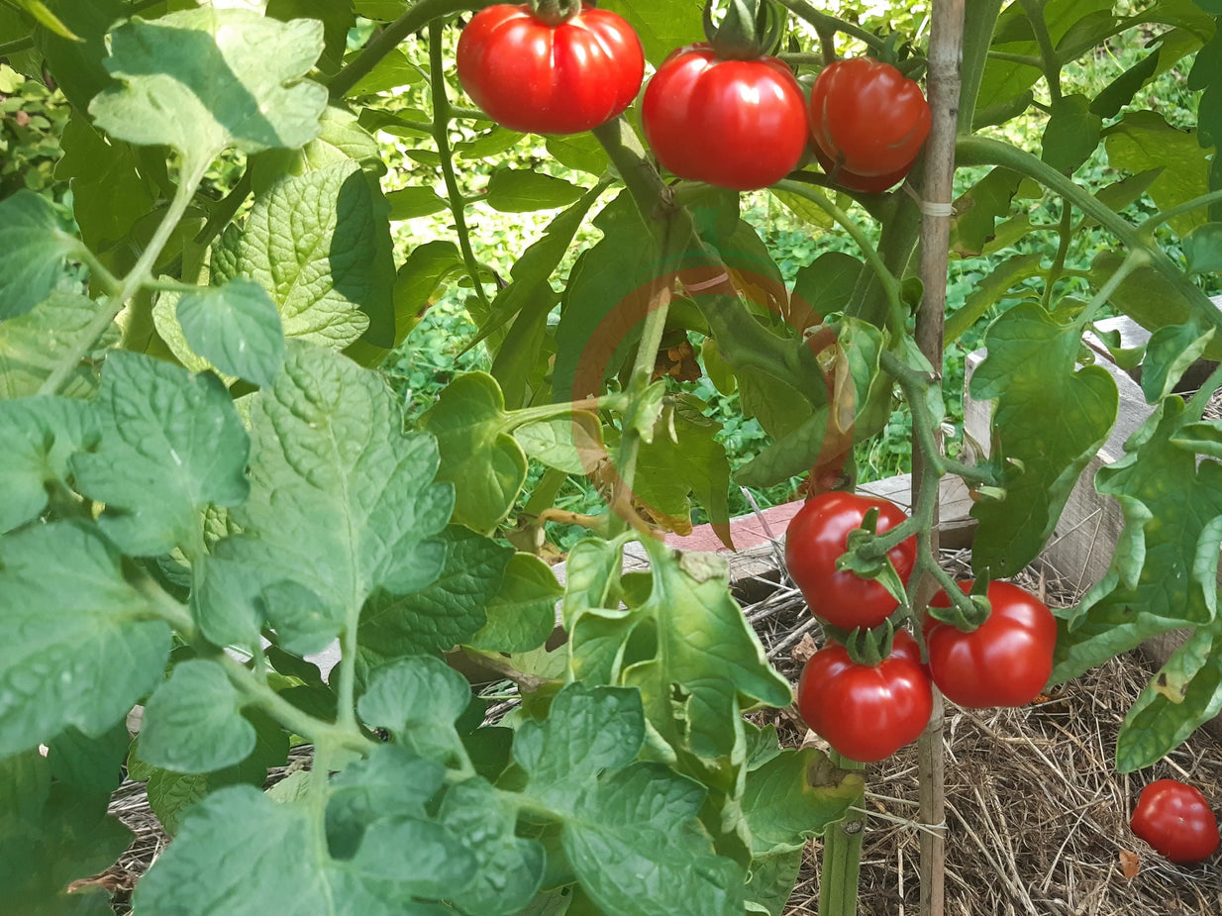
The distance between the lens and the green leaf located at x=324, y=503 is 46.4 centimeters.
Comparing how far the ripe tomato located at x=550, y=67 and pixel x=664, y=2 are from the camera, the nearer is the ripe tomato located at x=550, y=67.
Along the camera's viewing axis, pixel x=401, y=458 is 47.4 centimeters out.
